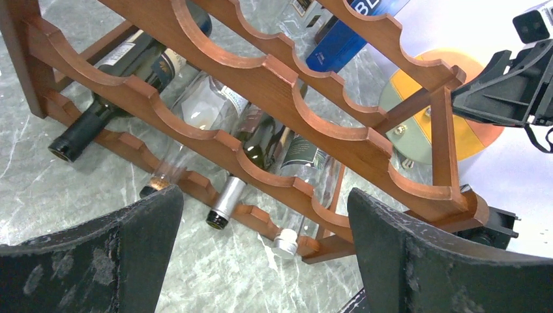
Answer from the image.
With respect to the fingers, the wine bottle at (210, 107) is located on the left.
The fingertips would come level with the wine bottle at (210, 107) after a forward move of 218 mm.
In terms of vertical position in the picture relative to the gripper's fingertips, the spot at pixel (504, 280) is further down.
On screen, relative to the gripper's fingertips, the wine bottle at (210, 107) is higher.
